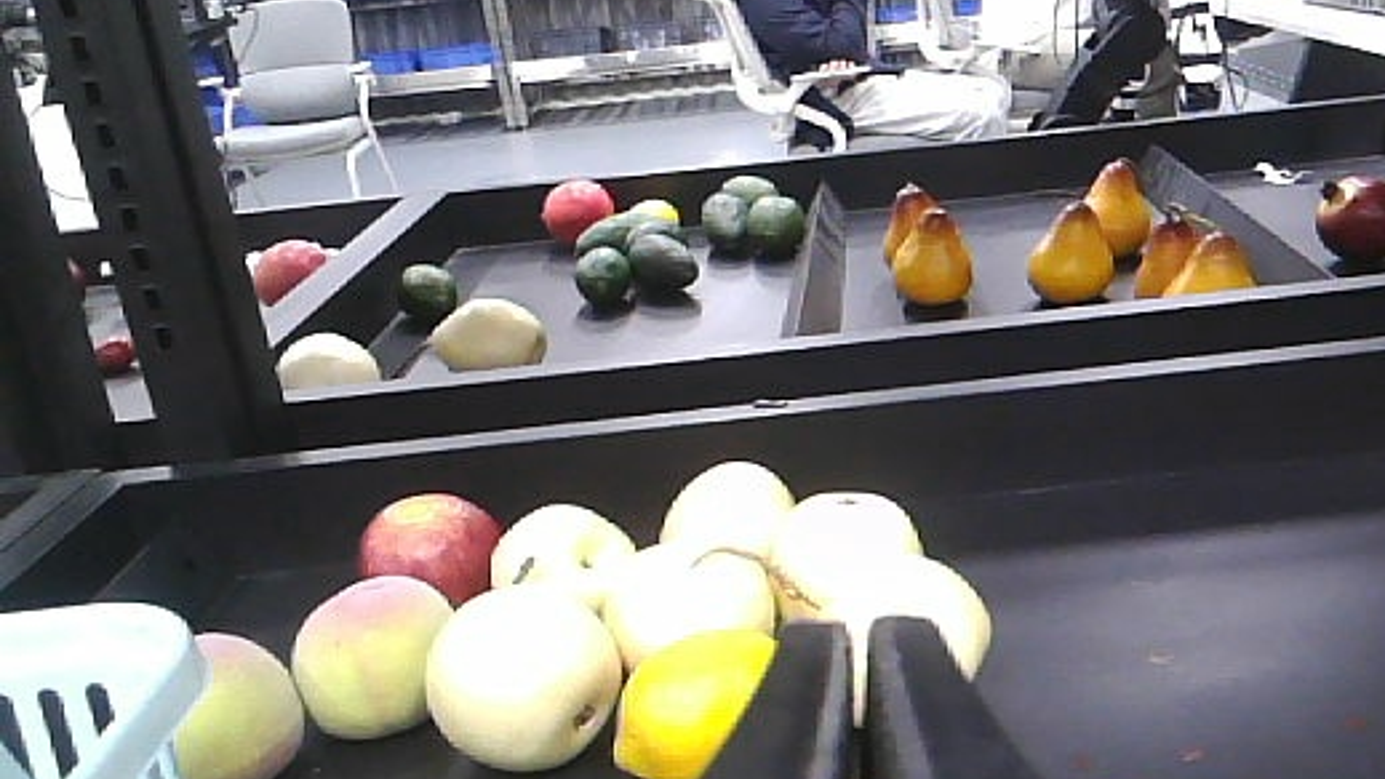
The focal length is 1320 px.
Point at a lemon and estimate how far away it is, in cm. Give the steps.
Pixel: (689, 702)
Edges: (640, 777), (725, 629)
Size in pixels = √((725 - 640)² + (777 - 629)²) = 171 px
Actual size ≈ 7.1 cm
Distance from the camera = focal length · actual size / size in pixels = 1320 · 7.1 / 171 = 54.8 cm
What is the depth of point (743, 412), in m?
0.824
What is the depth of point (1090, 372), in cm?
83.1
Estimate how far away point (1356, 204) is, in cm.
116.5
